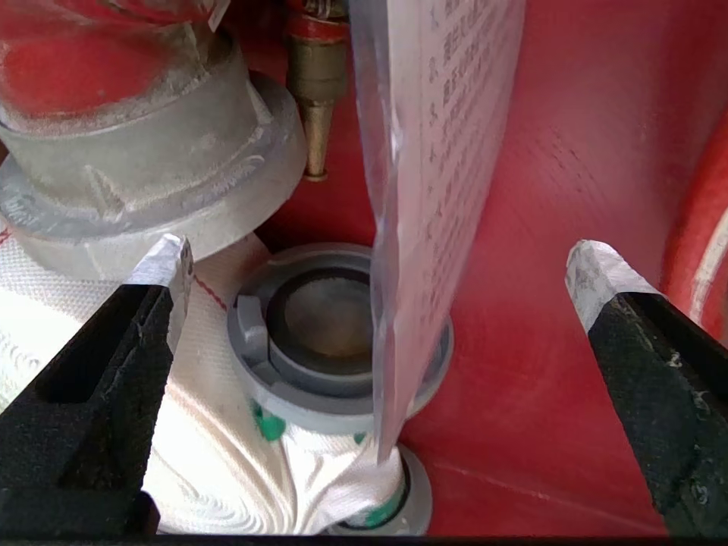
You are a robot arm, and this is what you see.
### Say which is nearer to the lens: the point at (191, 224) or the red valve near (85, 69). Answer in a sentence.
Out of the point at (191, 224) and the red valve near (85, 69), closest to the camera is the red valve near (85, 69).

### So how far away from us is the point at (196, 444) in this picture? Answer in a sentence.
Judging by eye, the point at (196, 444) is 241 millimeters from the camera.

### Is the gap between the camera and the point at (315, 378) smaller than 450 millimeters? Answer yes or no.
Yes.

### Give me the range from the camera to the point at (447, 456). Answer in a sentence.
The camera sees the point at (447, 456) at a depth of 421 millimeters.

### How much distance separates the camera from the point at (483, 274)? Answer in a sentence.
Judging by eye, the point at (483, 274) is 265 millimeters from the camera.

